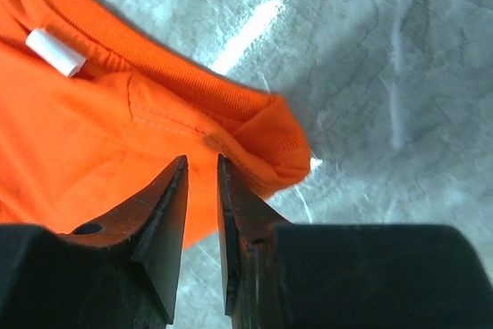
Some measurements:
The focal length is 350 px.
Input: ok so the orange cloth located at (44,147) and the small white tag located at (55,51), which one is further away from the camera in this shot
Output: The orange cloth.
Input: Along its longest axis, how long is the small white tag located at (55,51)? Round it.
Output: About 0.03 metres.
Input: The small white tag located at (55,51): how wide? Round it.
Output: About 0.01 metres.
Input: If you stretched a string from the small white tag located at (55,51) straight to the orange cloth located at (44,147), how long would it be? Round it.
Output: About 0.08 metres.
